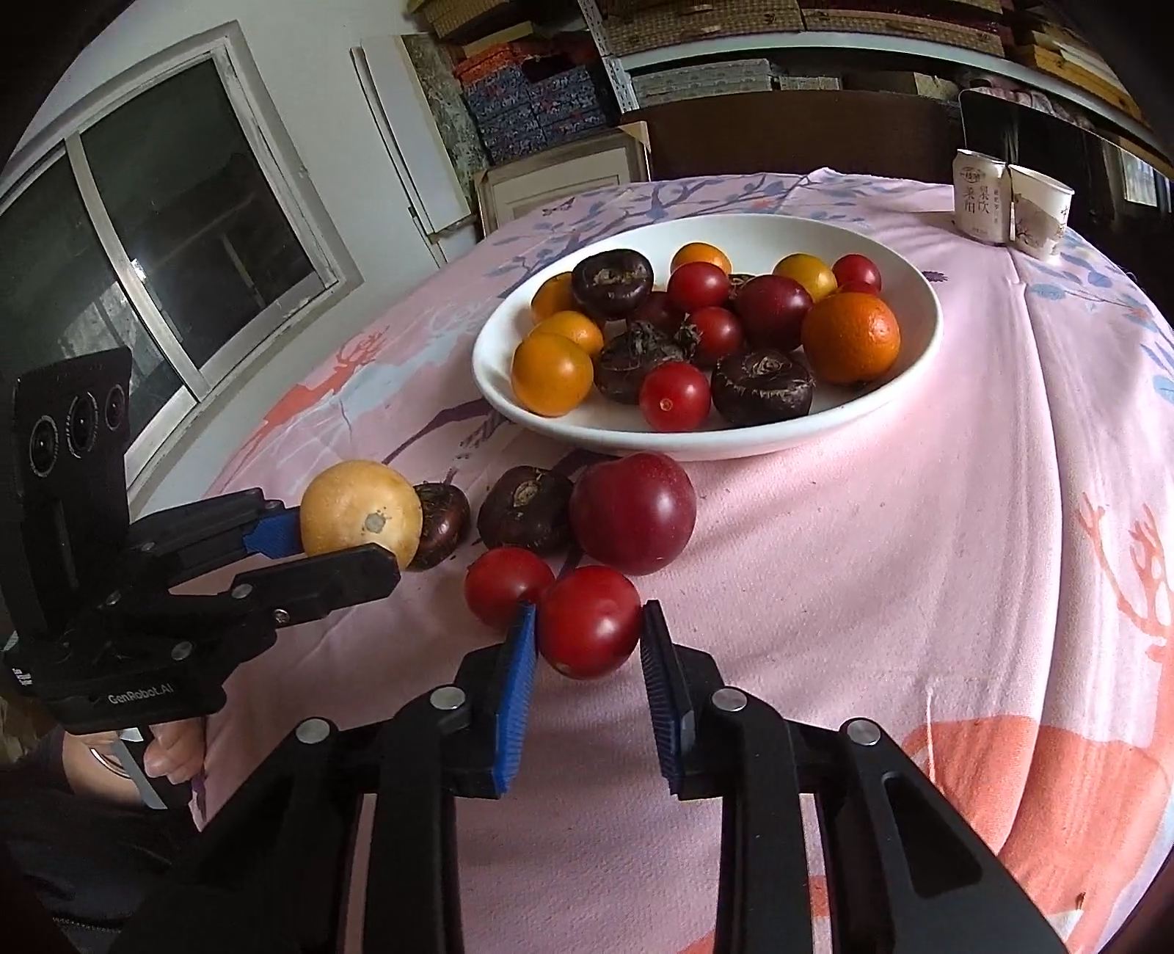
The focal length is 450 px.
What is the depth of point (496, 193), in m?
1.26
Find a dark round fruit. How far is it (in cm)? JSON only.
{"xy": [764, 385], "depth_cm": 15.6}
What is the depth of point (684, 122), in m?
0.89
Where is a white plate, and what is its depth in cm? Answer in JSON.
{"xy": [756, 243], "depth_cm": 27.3}
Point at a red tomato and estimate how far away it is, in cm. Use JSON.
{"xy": [588, 617], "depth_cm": 11.2}
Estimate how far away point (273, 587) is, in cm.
10.4
